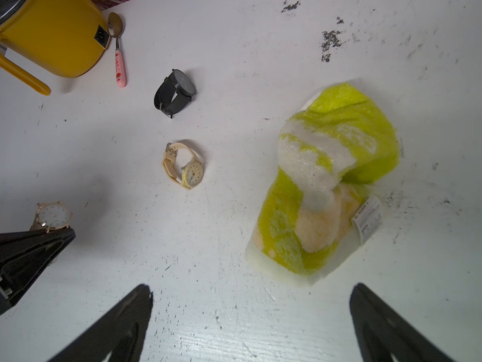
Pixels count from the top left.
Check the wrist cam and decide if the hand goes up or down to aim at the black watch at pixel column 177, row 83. Up
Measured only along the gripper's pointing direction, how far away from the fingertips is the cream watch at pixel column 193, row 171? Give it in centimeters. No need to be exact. ~18 centimeters
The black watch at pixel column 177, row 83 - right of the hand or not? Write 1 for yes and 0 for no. 0
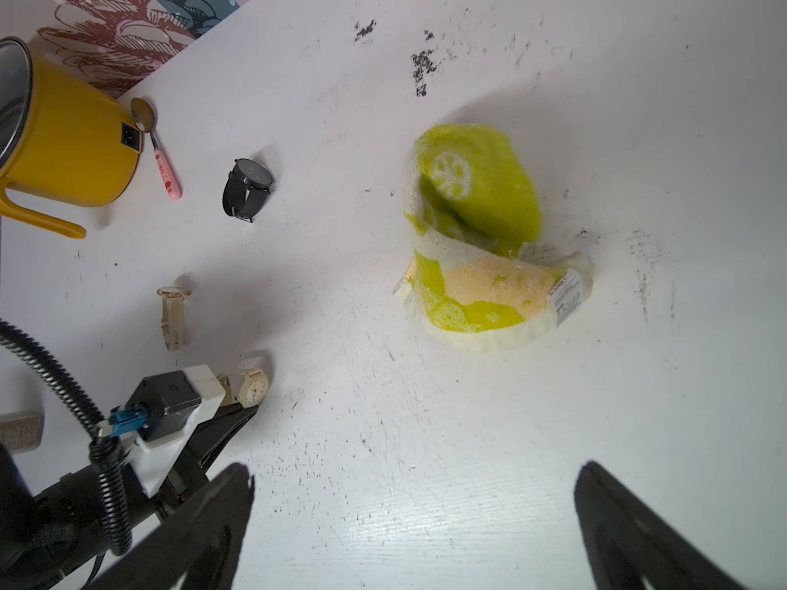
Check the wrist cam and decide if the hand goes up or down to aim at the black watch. Up
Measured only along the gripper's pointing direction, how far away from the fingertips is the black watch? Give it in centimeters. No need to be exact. ~31 centimeters
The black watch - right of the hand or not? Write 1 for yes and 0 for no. 0
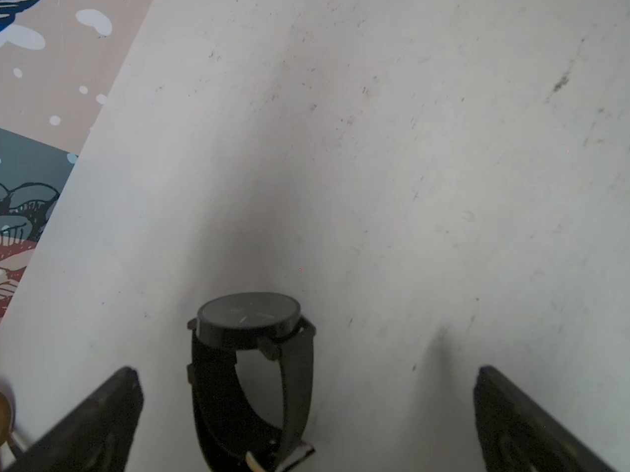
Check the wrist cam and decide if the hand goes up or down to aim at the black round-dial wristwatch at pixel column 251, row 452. Down
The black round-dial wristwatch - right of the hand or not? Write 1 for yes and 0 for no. 0
